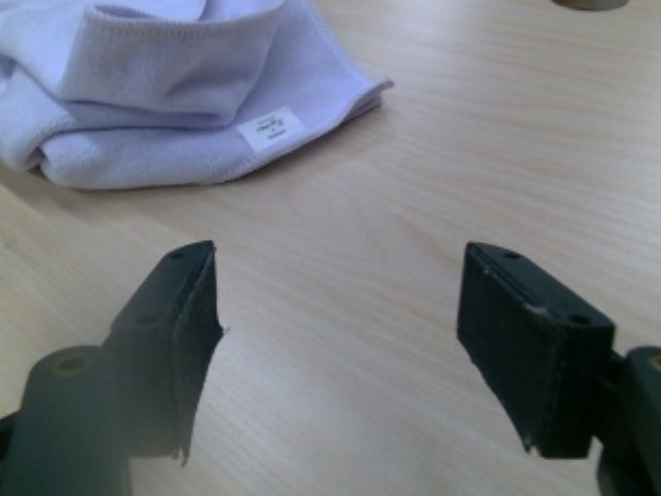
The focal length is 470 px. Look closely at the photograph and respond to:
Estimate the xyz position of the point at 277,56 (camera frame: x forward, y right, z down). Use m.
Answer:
(0.269, -0.031, -0.111)

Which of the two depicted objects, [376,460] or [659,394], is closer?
[659,394]

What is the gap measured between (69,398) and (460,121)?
23.9cm

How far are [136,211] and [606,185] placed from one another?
0.725ft

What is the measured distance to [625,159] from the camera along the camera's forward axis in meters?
0.227

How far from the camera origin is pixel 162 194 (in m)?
0.234

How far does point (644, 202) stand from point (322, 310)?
0.147 meters

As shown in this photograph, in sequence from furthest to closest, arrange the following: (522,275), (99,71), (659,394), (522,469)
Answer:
1. (99,71)
2. (522,469)
3. (522,275)
4. (659,394)

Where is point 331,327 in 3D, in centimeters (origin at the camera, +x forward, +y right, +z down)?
(17.9, 0.0, 3.0)

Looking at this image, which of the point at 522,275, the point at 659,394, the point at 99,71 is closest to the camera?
the point at 659,394

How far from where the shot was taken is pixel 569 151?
0.233 m

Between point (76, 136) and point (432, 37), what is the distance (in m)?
0.231

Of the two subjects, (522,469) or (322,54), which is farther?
(322,54)

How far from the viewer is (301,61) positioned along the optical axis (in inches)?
10.70

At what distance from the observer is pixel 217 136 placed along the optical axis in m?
0.246

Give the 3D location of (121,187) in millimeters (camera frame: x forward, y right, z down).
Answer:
(235, -109, -31)

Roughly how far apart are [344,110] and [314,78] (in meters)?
0.036

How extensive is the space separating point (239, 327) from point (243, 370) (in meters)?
0.019

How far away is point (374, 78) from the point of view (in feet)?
0.949

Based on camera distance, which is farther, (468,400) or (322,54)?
(322,54)

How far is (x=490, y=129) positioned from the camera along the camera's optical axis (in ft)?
0.815

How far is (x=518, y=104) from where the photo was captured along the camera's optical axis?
10.27 inches

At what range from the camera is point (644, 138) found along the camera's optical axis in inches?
9.26
